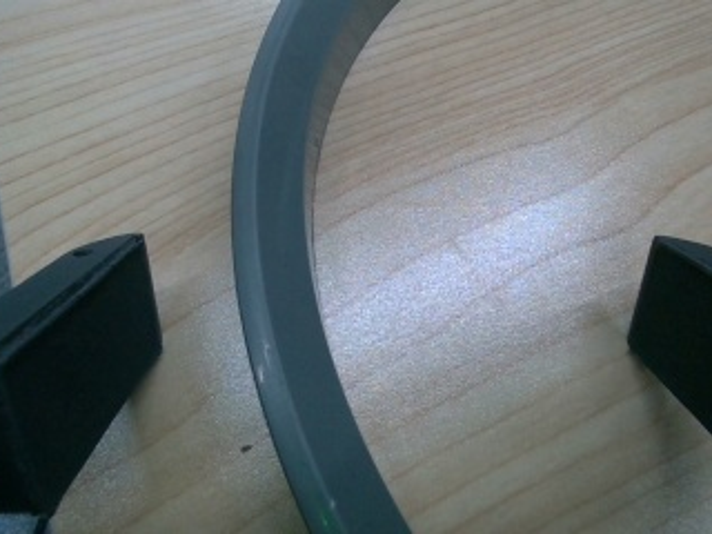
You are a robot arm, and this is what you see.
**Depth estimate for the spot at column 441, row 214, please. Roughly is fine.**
It's roughly 11 centimetres from the lens.

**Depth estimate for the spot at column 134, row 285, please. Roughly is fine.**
It's roughly 8 centimetres from the lens.

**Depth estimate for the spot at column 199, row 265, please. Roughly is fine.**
It's roughly 10 centimetres from the lens.

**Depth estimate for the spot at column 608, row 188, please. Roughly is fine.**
It's roughly 11 centimetres from the lens.

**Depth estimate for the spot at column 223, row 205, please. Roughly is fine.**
It's roughly 11 centimetres from the lens.

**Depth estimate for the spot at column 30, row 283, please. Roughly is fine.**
It's roughly 7 centimetres from the lens.

